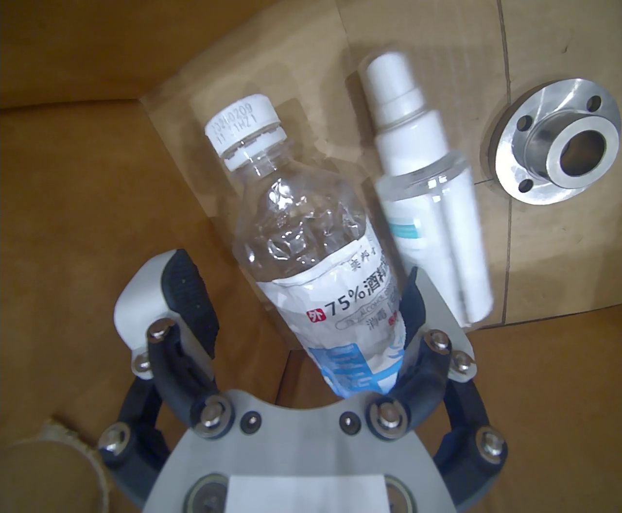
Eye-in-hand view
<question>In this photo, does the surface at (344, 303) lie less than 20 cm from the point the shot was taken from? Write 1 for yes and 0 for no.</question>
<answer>1</answer>
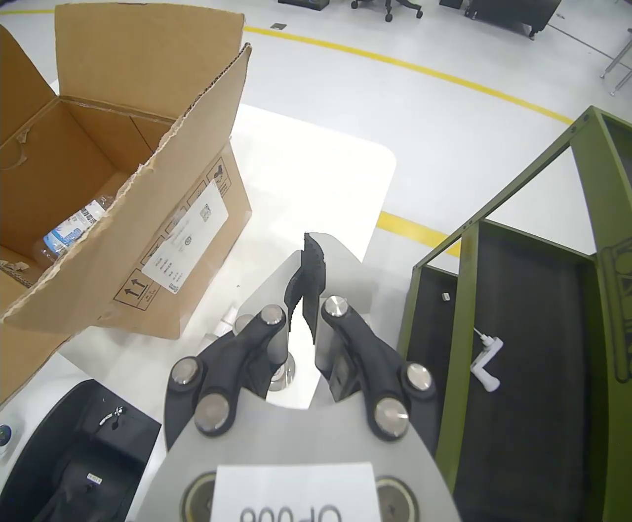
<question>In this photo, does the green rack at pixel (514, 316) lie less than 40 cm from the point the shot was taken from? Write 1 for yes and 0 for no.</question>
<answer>0</answer>
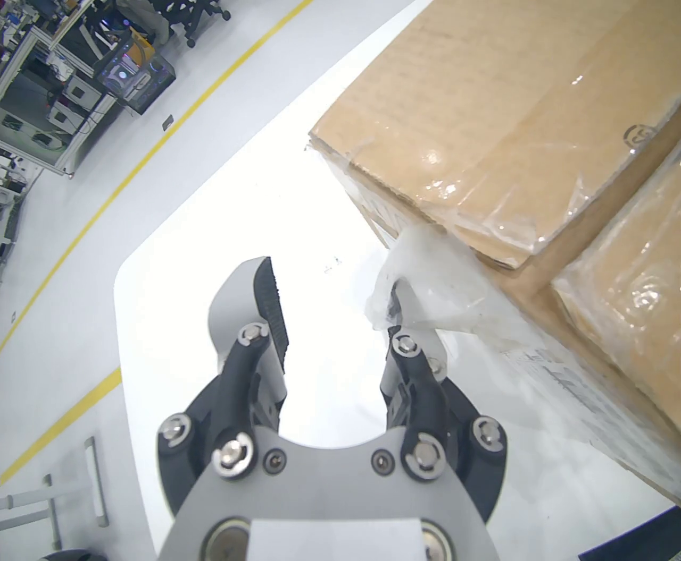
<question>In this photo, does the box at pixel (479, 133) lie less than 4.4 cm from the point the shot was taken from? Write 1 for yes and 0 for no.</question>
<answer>0</answer>
